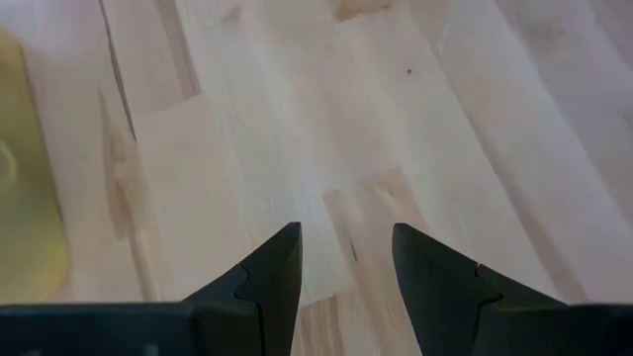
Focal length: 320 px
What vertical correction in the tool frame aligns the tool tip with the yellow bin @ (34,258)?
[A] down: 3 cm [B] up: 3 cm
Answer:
[A]
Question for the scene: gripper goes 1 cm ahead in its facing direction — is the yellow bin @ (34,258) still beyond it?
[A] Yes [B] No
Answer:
[A]
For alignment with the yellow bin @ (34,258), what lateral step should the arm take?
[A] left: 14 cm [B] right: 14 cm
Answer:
[A]
